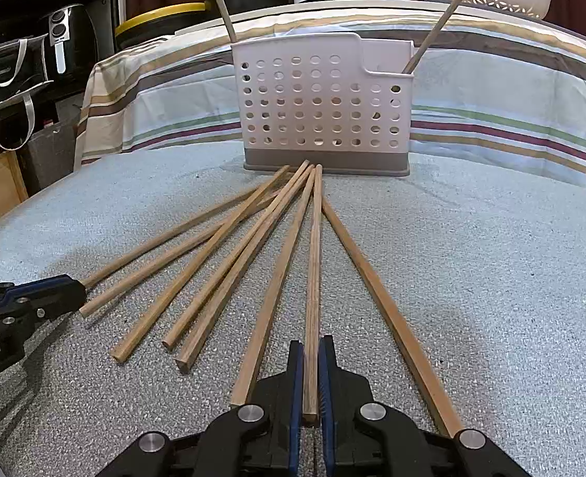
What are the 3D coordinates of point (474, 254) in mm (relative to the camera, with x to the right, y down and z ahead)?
(115, 8, 180)

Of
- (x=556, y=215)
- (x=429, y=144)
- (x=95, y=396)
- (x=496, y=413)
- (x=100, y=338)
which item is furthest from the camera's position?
(x=429, y=144)

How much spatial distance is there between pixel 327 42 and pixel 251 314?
0.252m

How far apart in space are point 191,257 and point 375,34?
0.425 metres

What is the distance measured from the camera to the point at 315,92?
0.291m

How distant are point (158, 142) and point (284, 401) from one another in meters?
0.699

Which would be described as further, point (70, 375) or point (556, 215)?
point (556, 215)

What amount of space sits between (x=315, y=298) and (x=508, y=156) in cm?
43.5

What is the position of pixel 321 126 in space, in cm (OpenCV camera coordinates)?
(2.8, -11.3, 30.9)

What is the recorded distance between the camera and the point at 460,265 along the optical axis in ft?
0.563

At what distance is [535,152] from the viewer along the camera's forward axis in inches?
14.97

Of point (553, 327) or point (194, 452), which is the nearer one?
point (194, 452)

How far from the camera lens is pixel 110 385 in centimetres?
11.8

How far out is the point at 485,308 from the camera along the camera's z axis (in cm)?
13.9

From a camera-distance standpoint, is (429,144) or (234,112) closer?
(429,144)

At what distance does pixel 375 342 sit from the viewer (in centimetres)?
13.1

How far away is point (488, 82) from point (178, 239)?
46.0 centimetres

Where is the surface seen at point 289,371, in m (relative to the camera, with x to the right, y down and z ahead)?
(-0.001, 0.042, 0.095)

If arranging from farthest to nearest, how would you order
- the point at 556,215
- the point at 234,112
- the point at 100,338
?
the point at 234,112 → the point at 556,215 → the point at 100,338

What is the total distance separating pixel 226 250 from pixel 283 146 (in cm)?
16.7

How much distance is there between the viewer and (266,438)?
6.6 centimetres

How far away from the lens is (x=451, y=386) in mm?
106

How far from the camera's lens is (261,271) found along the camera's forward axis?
182 millimetres
